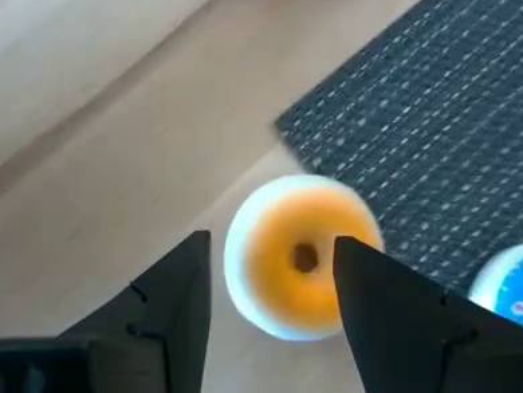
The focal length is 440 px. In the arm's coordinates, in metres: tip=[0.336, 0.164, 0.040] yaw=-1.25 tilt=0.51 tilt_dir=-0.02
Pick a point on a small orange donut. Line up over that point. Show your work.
Small orange donut: pixel (302, 266)
Where the gripper would land: (261, 250)
Error right in the image ≈ 0.013 m
Error up in the image ≈ -0.005 m
Image right, in the arm's axes = (cos(yaw), sin(yaw)) = (cos(-1.25), sin(-1.25)) = (0.315, -0.949)
Image up, in the arm's axes = (-sin(yaw), cos(yaw)) = (0.949, 0.315)
Move = error right × image right + error up × image up = 0.013 × (0.315, -0.949) + (-0.005) × (0.949, 0.315) = (-0.001, -0.014) m
Goal = tip + move = (0.336, 0.164) + (-0.001, -0.014) = (0.335, 0.150) m
Length of the move = √((-0.001)² + (-0.014)²) = 0.014 m
Lined up to begin with (within 0.02 m)? 0.014 < 0.02, so yes
